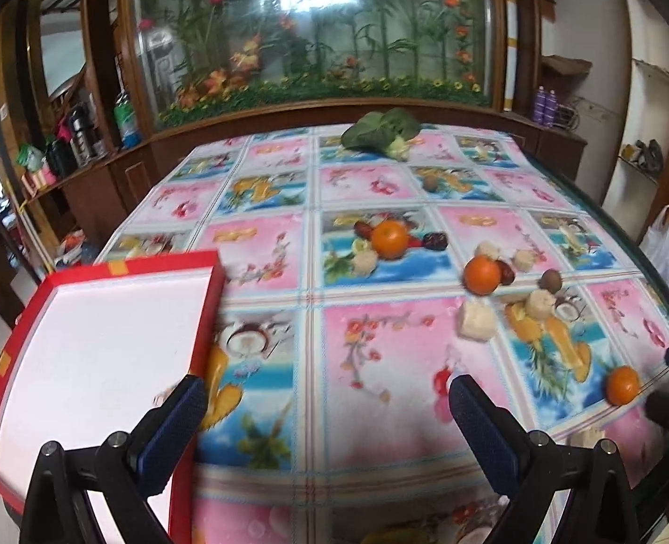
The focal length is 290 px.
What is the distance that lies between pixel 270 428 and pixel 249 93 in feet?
4.450

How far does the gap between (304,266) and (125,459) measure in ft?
0.724

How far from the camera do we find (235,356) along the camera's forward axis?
191mm

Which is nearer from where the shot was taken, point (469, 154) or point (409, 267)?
point (409, 267)

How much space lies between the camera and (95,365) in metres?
0.169

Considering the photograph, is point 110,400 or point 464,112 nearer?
point 110,400

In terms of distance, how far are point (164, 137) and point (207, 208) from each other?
3.650 feet

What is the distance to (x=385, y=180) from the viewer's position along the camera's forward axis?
1.291 feet

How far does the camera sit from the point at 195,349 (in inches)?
6.55

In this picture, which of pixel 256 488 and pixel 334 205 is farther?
pixel 334 205

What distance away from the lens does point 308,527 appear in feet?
0.345

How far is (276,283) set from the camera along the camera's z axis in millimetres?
247

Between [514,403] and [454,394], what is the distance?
0.310 ft

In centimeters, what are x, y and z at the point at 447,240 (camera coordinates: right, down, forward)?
(10.9, -3.2, 26.5)

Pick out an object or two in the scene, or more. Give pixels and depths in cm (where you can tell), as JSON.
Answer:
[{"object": "flower-painted glass panel", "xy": [323, 46]}, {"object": "leafy green vegetable", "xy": [381, 133], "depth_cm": 44.1}]

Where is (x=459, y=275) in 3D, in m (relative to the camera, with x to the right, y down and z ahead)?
(0.112, 0.002, 0.244)

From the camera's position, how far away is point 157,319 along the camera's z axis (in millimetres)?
210

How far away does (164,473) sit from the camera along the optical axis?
0.060 metres
